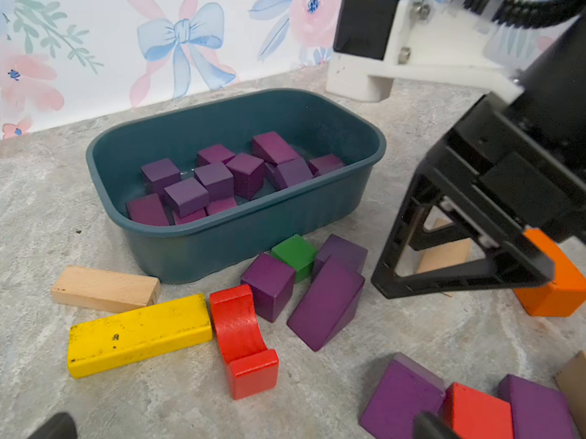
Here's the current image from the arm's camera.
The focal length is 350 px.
> To get the yellow bar near x=139, y=334 more centred, should the arm rotate the camera a bit left?
yes
> Which way should the yellow bar near x=139, y=334 slide to reach the farther side edge of the photo, right or left?
right
